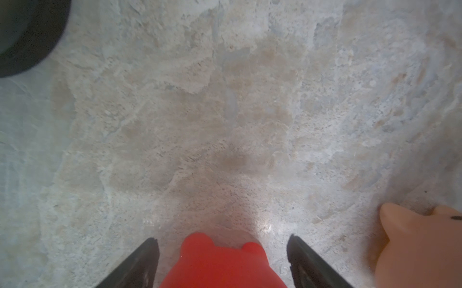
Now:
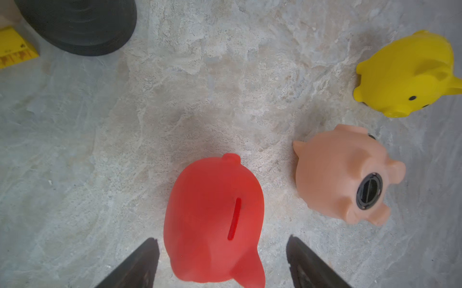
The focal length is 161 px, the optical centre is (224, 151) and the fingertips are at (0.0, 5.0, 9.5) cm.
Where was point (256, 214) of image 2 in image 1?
out of view
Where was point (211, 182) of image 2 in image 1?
out of view
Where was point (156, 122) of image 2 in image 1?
[133, 187]
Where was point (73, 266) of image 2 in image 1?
out of view
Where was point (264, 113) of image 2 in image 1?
[332, 156]
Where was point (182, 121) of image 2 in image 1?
[178, 182]
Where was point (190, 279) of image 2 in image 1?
out of view
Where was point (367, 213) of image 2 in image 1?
out of view
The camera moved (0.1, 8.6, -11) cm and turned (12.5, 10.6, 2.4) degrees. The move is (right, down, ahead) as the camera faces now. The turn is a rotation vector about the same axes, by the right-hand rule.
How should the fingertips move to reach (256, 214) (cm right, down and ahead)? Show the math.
Match in image 1: out of view, so can't triangulate
Estimated depth ≈ 14.5 cm
Right of the camera ≈ 3.0 cm
Down from the camera ≈ 5.3 cm
From the fingertips = (right, down, depth) - fingertips = (3.0, 5.3, 14.5) - (0.0, 5.0, 9.5) = (3.0, 0.3, 5.0) cm
If I closed now, would that point be between the fingertips? no
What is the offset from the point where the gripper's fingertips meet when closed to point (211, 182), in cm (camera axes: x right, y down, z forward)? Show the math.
Match in image 1: out of view, so can't triangulate
Estimated depth ≈ 14.0 cm
Right of the camera ≈ -1.1 cm
Down from the camera ≈ 2.5 cm
From the fingertips = (right, down, depth) - fingertips = (-1.1, 2.5, 14.0) - (0.0, 5.0, 9.5) = (-1.1, -2.5, 4.5) cm
If I closed now, would that point be between the fingertips? no
